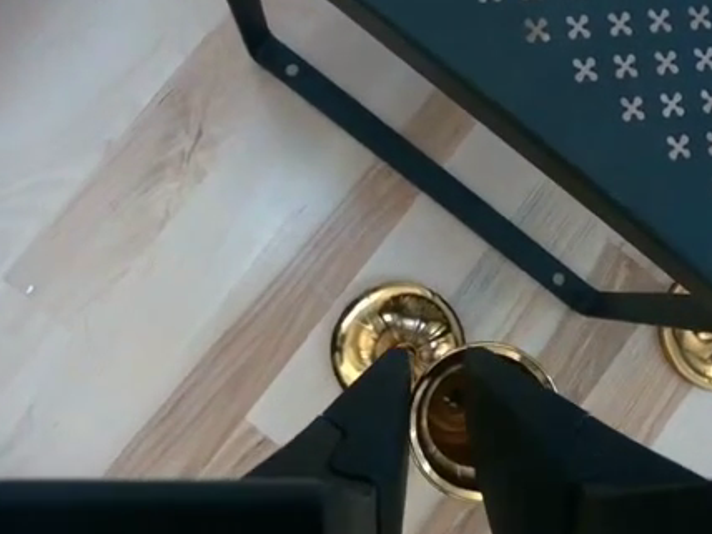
Operator: How far is the gold cup near <458, 416> located from the point at <583, 281>? Report lengths in centimeters. Round it.
Robot: ~20 centimetres
Operator: From the camera's point of view, is the gold cup near <458, 416> or the point at <479, 242> farther away?
Robot: the point at <479, 242>
Operator: Would you say the point at <516, 24> or the point at <368, 403> is farther from the camera?
Robot: the point at <516, 24>
Operator: Please report the distance between the lens and the point at <561, 10>. Report lengths in centimeters. Round it.
Robot: ~14 centimetres
